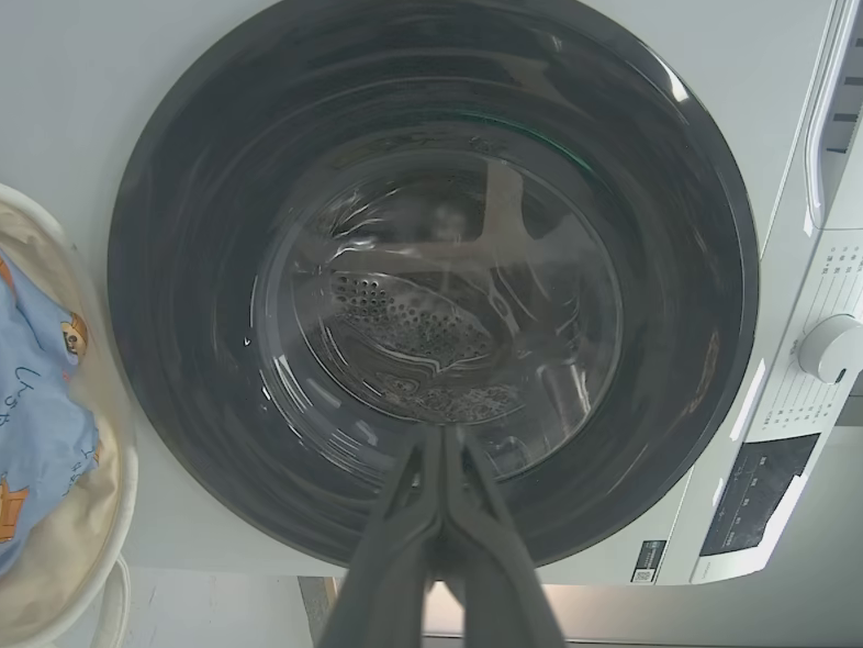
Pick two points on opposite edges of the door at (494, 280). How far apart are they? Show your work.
Physical span ≈ 48.6 cm
Endpoints: (108, 280), (758, 280)
Span in pixels = 758 - 108 = 650 px
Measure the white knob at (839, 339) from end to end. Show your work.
Physical span ≈ 5.7 cm
Endpoints: (815, 378), (854, 318)
Span in pixels = √((854 - 815)² + (378 - 318)²) = 72 px
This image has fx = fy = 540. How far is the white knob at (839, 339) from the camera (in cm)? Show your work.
Depth = focal length · physical span / span in pixels = 540 · 5.7 / 72 = 42.8 cm
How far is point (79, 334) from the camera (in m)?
0.436
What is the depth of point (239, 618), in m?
1.289
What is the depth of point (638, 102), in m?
0.344
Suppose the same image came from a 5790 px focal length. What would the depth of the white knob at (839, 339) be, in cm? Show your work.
Depth = focal length · physical span / span in pixels = 5790 · 5.7 / 72 = 458.4 cm
